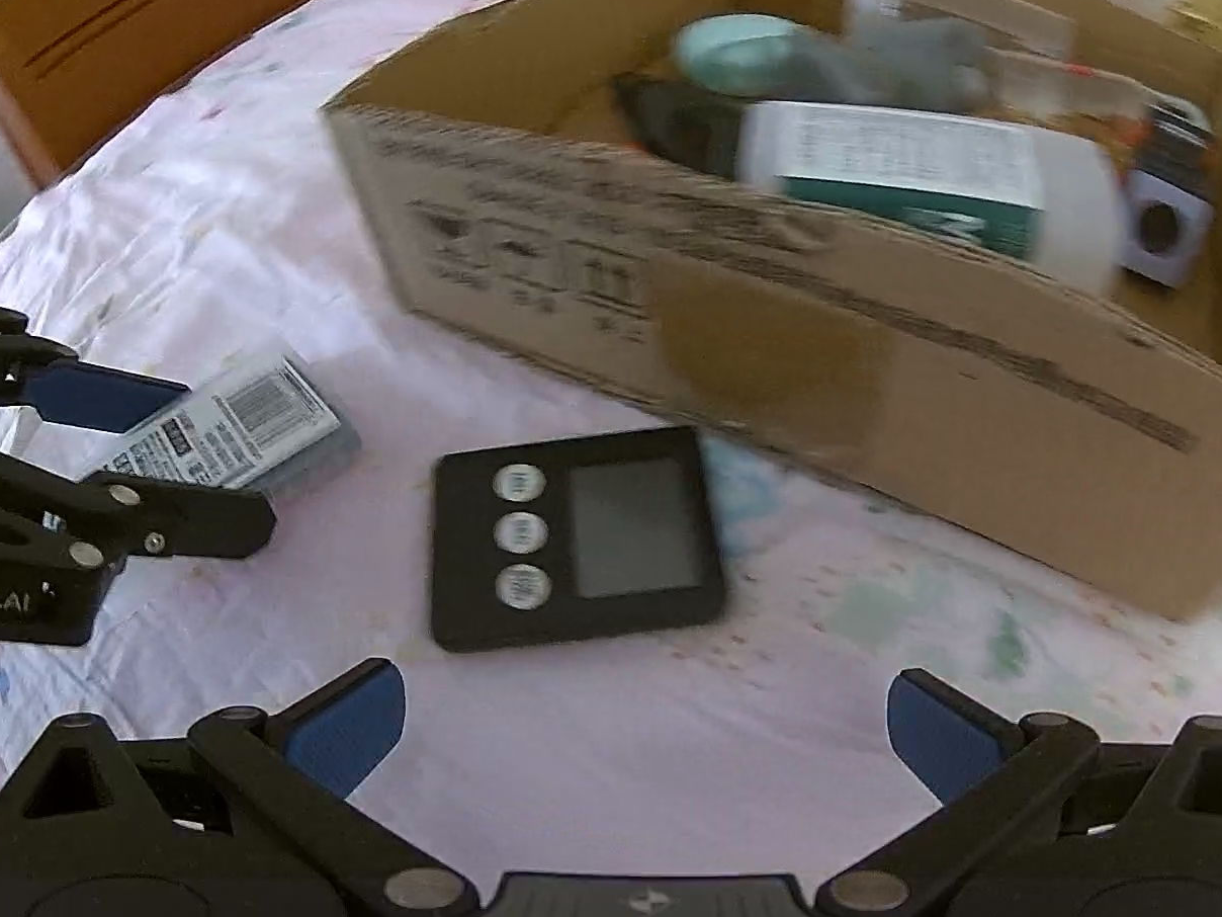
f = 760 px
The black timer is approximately 6.6 centimetres in width.
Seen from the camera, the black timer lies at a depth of 17.3 centimetres.
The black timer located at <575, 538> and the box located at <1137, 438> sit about 12.3 centimetres from each other.
